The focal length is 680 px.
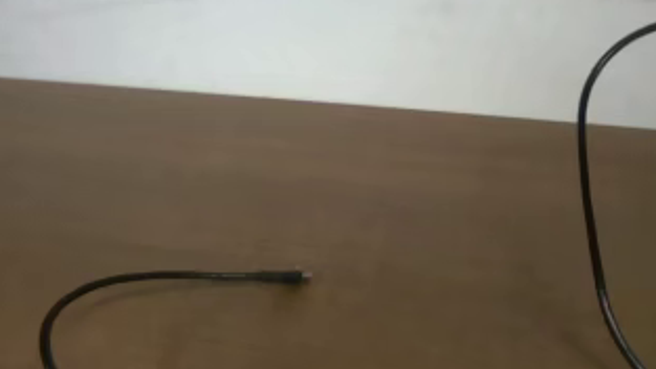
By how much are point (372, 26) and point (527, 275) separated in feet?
0.968

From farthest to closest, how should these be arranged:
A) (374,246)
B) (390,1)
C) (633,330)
(390,1) > (374,246) > (633,330)

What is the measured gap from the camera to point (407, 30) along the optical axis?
23.69 inches

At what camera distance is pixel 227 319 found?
15.23 inches

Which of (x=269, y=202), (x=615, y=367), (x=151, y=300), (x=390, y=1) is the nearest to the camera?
(x=615, y=367)

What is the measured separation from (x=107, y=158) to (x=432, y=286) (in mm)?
307

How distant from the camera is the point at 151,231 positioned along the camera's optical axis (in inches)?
18.52

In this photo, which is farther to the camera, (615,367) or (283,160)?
(283,160)

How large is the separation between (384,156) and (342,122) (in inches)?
3.05

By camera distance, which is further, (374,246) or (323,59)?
(323,59)

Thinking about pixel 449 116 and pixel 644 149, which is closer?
pixel 644 149

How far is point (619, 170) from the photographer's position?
20.30 inches

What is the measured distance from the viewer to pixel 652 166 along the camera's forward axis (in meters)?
0.520

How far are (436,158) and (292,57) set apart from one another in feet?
0.604

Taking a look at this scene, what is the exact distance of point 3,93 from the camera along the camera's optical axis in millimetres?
709

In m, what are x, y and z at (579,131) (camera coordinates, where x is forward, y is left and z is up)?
(0.561, -0.214, 0.046)

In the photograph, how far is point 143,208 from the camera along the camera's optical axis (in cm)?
49.9

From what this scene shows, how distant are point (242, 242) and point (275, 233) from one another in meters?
0.023

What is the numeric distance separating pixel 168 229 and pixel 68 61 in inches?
13.19

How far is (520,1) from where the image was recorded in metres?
0.561

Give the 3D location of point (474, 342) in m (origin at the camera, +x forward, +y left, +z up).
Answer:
(0.359, -0.079, -0.085)

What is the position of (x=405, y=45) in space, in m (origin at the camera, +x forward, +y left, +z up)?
(0.609, -0.071, 0.126)

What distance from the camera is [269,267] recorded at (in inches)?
16.91
